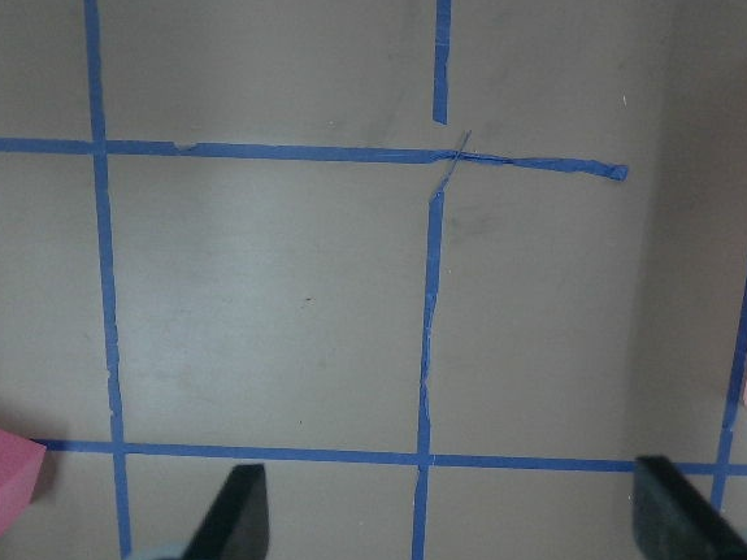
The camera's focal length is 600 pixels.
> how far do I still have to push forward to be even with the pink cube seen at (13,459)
27.3 centimetres.
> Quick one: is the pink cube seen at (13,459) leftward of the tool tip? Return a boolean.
True
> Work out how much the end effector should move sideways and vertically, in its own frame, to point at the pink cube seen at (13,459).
Left 30.4 centimetres / down 12.3 centimetres.
